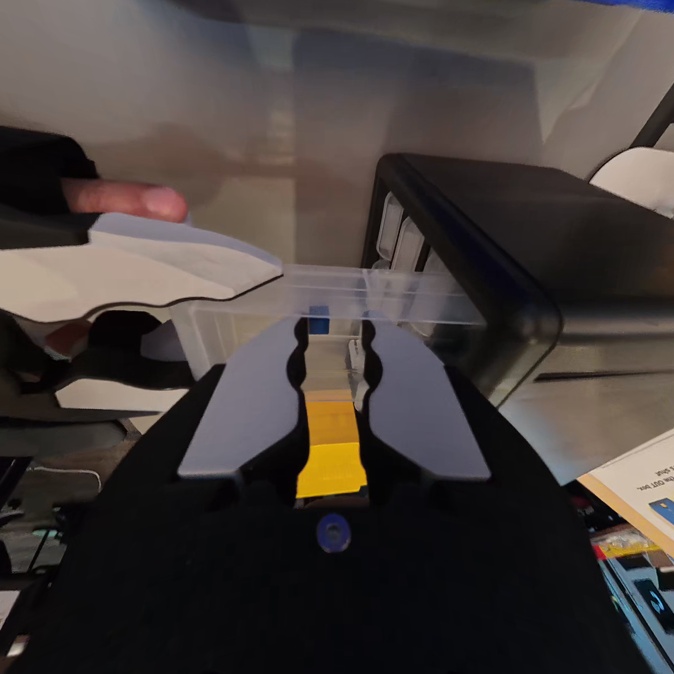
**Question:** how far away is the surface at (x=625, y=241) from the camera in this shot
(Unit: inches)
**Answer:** I'd estimate 5.5 in.

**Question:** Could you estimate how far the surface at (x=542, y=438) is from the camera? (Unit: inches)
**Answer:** Approximately 6.1 in.

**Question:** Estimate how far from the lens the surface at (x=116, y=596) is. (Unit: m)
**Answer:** Depth: 0.042 m.

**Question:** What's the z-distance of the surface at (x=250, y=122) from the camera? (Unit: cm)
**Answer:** Roughly 21.3 cm.

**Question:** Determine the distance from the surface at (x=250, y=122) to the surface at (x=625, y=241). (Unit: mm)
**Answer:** It's about 248 mm.

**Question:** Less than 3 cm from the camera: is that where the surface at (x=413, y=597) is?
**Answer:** no

